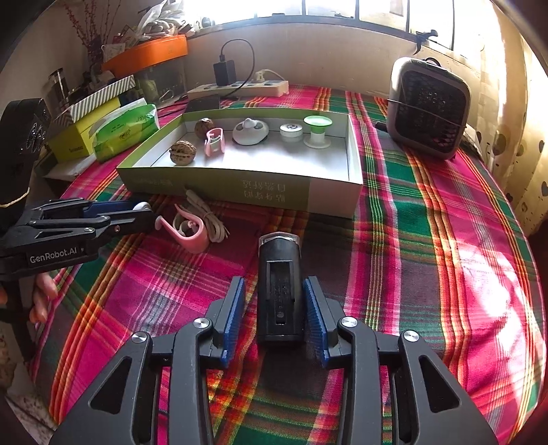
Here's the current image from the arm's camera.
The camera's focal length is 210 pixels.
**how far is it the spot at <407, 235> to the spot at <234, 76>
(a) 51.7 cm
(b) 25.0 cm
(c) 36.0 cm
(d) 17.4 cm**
a

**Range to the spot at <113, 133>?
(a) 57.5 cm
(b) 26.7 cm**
b

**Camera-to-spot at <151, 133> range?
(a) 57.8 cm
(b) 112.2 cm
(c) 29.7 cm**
c

